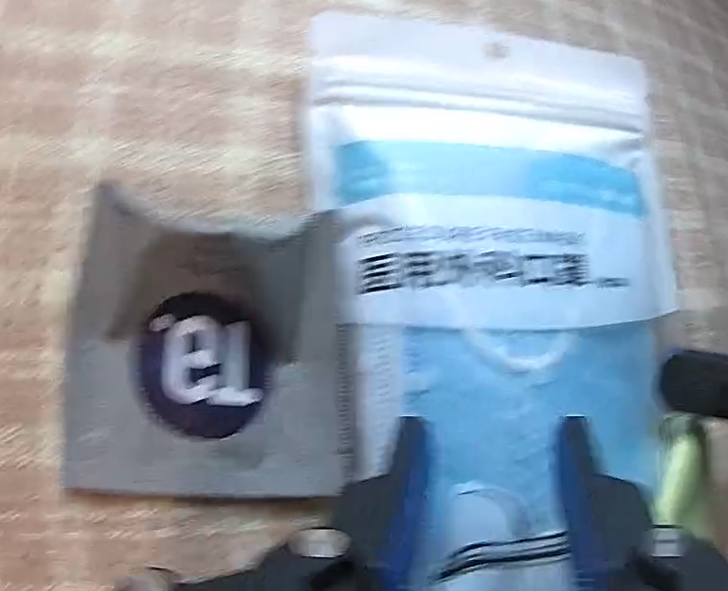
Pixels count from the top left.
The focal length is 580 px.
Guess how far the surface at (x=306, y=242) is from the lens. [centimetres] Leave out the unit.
15.0

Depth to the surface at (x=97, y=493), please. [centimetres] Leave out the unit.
12.2

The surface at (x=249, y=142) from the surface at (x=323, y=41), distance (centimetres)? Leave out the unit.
5.0

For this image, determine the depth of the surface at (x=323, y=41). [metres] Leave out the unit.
0.184

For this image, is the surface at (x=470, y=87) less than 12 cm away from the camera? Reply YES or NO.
NO.

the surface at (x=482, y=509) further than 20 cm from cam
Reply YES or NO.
NO.

